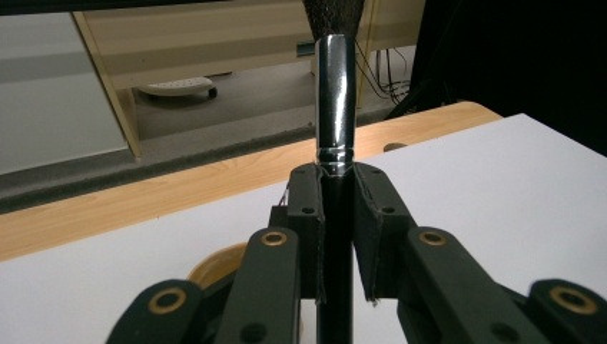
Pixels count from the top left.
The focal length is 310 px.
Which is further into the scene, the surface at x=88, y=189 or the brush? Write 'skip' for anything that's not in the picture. the surface at x=88, y=189
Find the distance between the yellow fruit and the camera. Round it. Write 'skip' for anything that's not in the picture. skip
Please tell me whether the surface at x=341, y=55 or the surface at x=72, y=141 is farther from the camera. the surface at x=72, y=141
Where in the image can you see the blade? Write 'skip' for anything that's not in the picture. skip
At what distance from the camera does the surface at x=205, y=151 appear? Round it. 144 cm
